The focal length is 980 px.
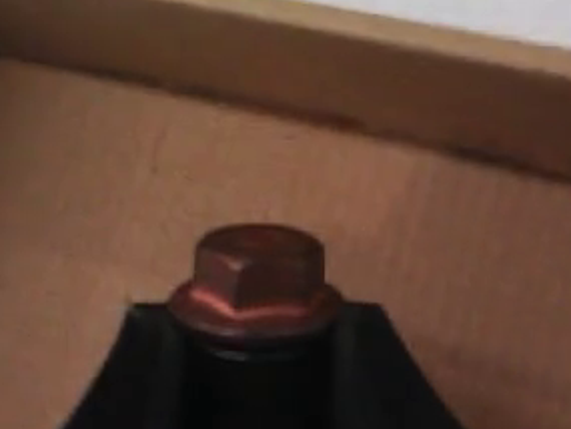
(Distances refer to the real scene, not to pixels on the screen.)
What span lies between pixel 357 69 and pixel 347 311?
6.5 centimetres

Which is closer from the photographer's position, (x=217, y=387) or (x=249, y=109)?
(x=217, y=387)

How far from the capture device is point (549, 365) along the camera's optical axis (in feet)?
0.60

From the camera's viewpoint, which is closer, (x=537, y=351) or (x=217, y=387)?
(x=217, y=387)

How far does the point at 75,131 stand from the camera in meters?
0.22

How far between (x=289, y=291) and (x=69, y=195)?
119mm

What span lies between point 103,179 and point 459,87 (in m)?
0.09

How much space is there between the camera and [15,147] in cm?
22.1

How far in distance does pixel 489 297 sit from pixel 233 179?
0.06m

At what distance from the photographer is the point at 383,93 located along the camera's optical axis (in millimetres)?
176

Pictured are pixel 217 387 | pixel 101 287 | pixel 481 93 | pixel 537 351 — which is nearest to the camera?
pixel 217 387

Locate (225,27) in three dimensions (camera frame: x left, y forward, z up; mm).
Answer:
(10, 166, 32)

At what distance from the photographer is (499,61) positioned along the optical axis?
14.8 cm

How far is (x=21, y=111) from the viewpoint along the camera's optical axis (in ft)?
0.73

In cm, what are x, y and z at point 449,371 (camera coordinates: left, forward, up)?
(-3.0, 18.7, -2.9)

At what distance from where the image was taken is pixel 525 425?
182 millimetres

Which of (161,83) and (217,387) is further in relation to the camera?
(161,83)

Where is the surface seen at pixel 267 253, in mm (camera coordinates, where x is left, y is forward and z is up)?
(2, 108, -4)

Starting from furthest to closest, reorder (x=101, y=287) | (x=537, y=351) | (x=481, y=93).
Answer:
(x=101, y=287) > (x=537, y=351) > (x=481, y=93)

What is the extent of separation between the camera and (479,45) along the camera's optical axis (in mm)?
150

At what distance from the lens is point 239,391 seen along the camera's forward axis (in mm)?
102

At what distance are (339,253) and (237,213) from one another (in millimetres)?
23
